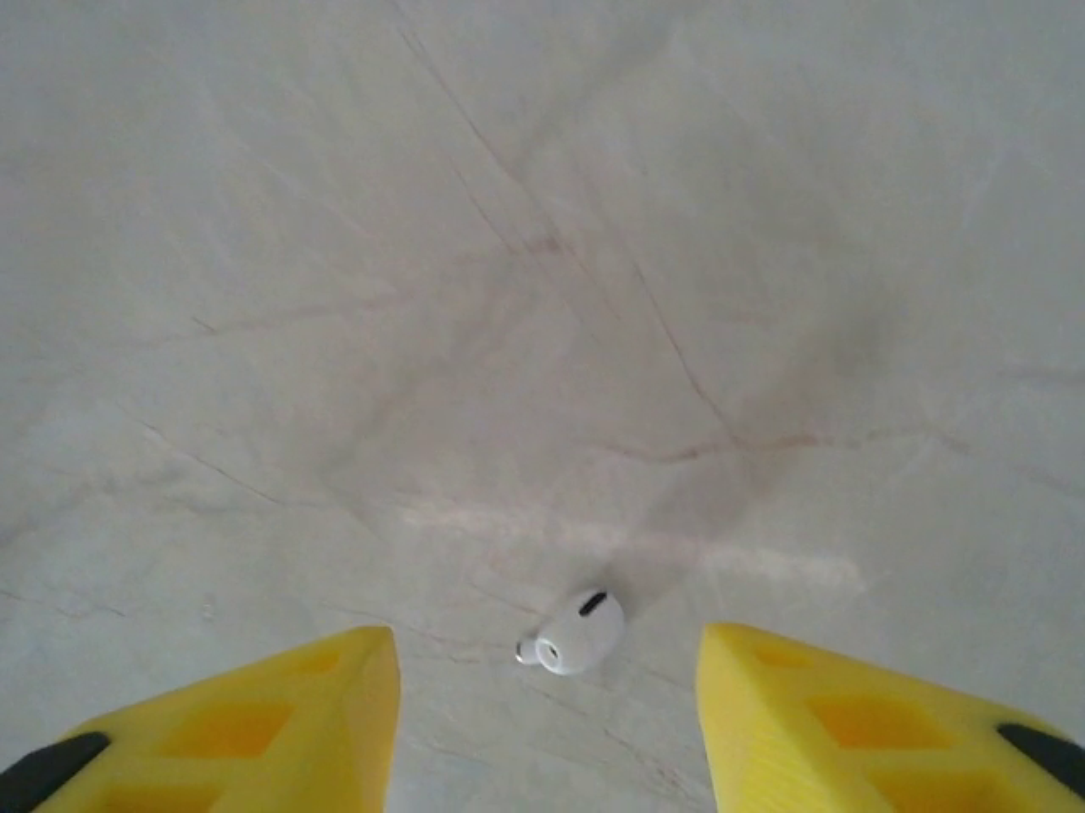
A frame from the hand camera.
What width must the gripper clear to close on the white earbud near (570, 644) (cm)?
1.4 cm, roughly.
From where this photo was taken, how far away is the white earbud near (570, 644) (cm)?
Approximately 15.5 cm.
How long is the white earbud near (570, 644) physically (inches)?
My estimate is 0.9 in.
